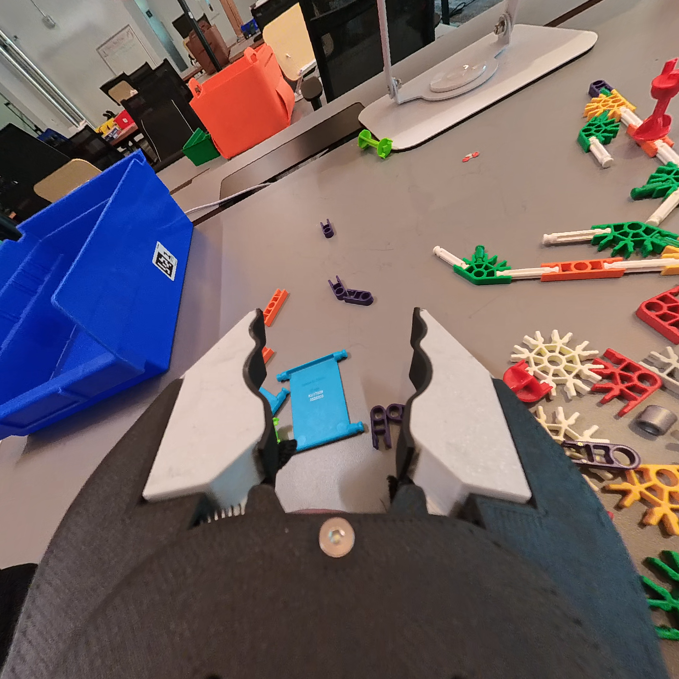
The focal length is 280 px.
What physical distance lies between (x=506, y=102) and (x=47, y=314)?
589mm

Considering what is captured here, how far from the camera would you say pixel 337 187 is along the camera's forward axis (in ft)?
1.084

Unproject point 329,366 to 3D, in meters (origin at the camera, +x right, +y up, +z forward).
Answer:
(-0.007, -0.019, 0.202)

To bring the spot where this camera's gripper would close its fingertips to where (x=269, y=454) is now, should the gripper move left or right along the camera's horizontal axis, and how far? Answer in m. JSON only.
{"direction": "left", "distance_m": 0.018}

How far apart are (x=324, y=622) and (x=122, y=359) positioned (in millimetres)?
243

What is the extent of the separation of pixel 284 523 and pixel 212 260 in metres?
0.359

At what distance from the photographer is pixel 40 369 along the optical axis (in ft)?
1.097

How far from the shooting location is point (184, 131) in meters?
2.124

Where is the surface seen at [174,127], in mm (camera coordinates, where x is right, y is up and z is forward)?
(-1231, 1581, 2121)

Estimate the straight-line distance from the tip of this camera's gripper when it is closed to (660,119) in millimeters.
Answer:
250

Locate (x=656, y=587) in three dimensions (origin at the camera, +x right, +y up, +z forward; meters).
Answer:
(0.108, -0.085, 0.097)

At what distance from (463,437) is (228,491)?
0.188 feet

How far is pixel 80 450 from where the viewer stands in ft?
0.841

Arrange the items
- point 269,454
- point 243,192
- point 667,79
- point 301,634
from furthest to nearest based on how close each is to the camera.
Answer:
1. point 243,192
2. point 667,79
3. point 269,454
4. point 301,634

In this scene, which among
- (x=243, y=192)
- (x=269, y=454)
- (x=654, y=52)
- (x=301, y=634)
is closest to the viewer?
(x=301, y=634)

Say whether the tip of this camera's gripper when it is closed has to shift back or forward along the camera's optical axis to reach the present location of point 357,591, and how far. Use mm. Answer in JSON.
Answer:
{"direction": "back", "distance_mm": 108}

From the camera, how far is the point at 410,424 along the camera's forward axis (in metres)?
0.074

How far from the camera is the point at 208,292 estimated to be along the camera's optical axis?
316mm

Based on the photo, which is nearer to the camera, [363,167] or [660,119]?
[660,119]

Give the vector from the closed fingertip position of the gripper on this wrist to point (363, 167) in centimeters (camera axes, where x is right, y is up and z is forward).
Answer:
(2.7, 18.6, 18.1)

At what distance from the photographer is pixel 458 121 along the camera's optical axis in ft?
1.005

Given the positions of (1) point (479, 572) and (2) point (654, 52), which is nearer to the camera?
(1) point (479, 572)

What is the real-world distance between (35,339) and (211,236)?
24.1 centimetres

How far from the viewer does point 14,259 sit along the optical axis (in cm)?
36.3

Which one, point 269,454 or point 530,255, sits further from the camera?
point 530,255

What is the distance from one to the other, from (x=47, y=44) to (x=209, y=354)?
7.510m

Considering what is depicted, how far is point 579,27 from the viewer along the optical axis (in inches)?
12.35
